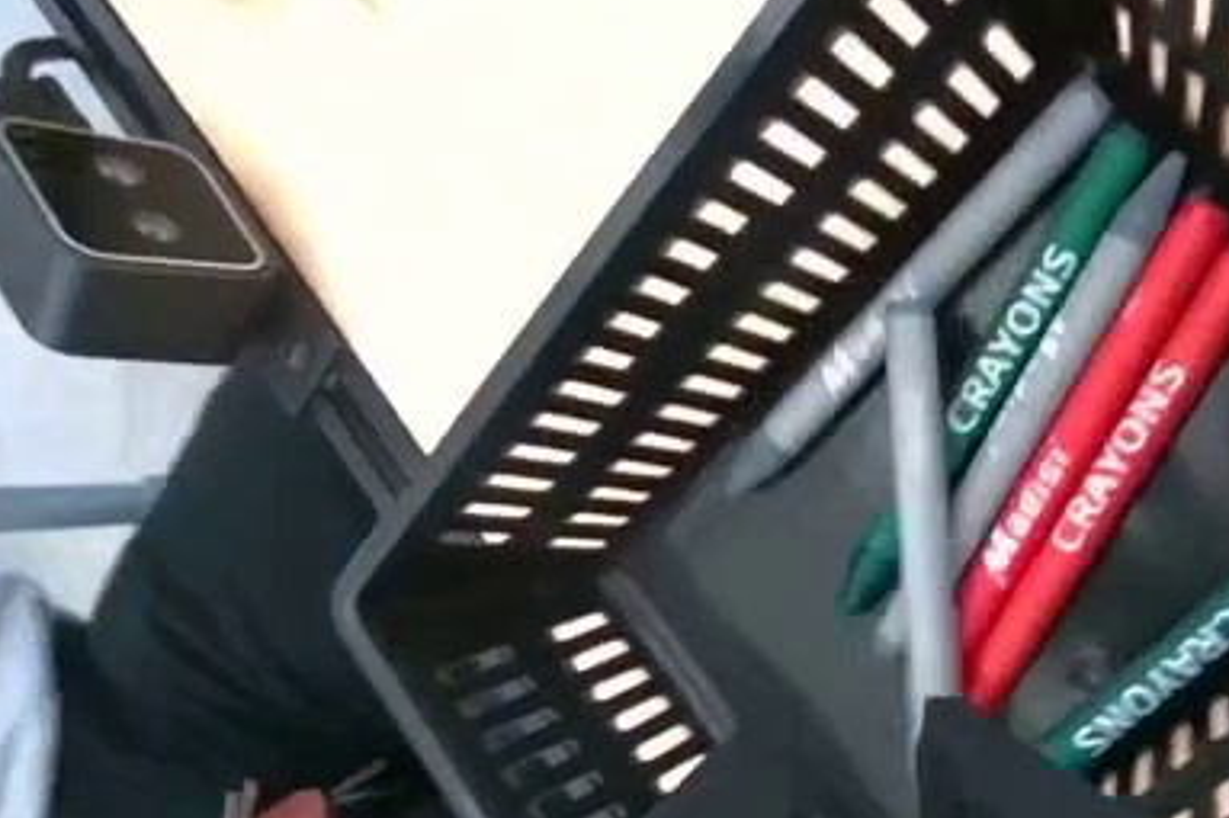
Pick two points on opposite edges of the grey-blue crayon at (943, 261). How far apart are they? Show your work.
Actual size ~ 8.9 cm
Endpoints: (730, 495), (1100, 90)
Apparent size = sqrt((1100 - 730)**2 + (495 - 90)**2) = 549 px
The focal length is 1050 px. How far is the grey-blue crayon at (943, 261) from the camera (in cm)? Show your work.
Distance from the camera = focal length * actual size / apparent size = 1050 * 8.9 / 549 = 17.0 cm
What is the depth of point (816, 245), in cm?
15.9
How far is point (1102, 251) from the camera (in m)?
0.153
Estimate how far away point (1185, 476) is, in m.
0.157
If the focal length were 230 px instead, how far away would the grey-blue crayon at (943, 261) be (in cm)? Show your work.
Distance from the camera = focal length * actual size / apparent size = 230 * 8.9 / 549 = 3.7 cm
